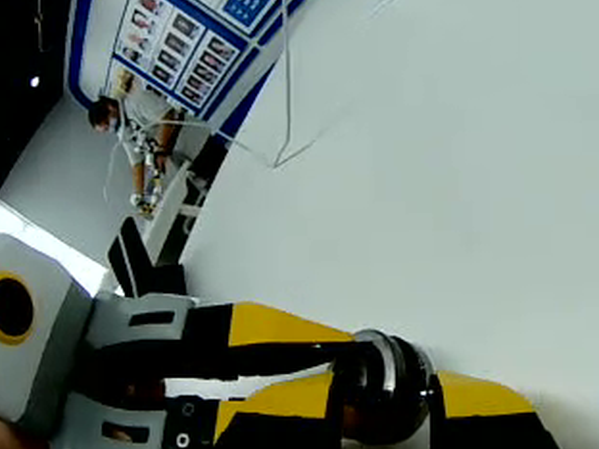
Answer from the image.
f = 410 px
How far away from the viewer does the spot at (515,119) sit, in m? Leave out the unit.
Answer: 0.151
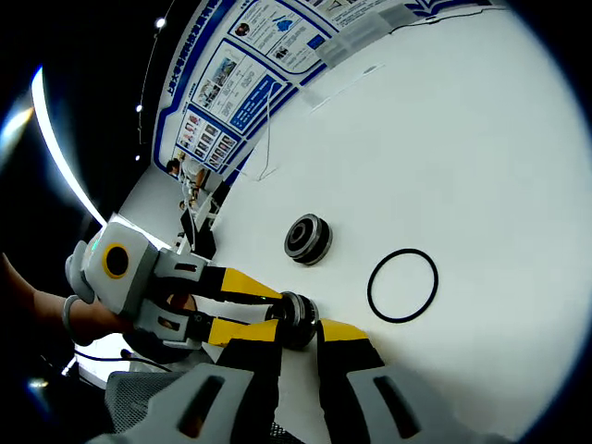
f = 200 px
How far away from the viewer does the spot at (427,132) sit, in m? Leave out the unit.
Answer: 0.130
